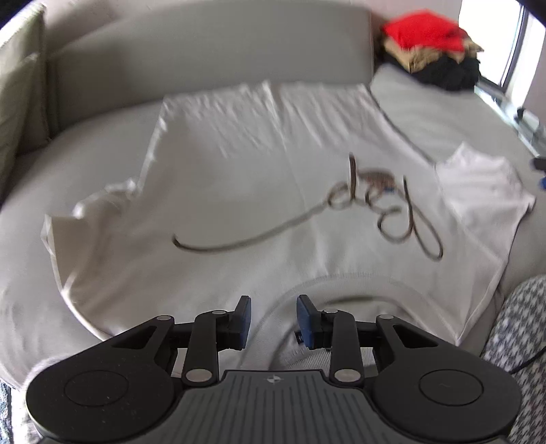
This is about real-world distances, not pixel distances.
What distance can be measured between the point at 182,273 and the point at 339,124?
1.109 ft

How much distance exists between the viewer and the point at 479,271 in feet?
0.660

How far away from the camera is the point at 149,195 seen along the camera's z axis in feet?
0.868

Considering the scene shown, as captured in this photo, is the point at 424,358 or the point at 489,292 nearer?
the point at 424,358

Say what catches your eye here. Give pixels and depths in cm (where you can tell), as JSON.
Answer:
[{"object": "backrest", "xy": [212, 44], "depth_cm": 42.8}, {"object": "patterned fabric", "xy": [518, 335]}, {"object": "white T-shirt", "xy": [238, 191], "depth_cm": 26.8}, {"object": "grey sofa seat", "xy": [426, 113], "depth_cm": 36.2}, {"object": "collar", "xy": [307, 287], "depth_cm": 18.7}]

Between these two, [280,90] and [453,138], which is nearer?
[453,138]

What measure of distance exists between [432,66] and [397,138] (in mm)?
241

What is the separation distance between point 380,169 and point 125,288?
12.42 inches

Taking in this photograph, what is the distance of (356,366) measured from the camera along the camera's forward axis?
6.4cm

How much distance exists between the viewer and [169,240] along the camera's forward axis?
0.720 ft

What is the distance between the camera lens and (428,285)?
18.7 cm

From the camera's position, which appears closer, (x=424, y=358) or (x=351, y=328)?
(x=424, y=358)

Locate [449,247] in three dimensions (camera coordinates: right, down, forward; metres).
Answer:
(0.175, 0.006, 0.218)

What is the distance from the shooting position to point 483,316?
183mm

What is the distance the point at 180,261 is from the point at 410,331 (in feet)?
0.594

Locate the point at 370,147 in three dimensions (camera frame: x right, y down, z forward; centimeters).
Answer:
(13.7, -13.8, 34.1)

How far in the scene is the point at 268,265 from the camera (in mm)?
202

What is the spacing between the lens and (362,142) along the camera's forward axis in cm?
34.9
